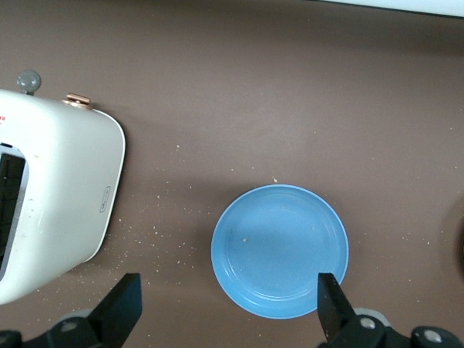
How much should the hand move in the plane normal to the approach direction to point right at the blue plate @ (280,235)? It's 5.6 cm right and 6.6 cm down.
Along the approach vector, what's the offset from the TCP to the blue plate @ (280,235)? About 27.8 cm, forward only.
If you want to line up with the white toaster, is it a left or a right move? Confirmed: left.
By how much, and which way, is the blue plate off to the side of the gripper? Around 5.6 cm right.
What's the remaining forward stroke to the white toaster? 14.6 cm forward.
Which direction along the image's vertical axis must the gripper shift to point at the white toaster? Up, in the camera frame.
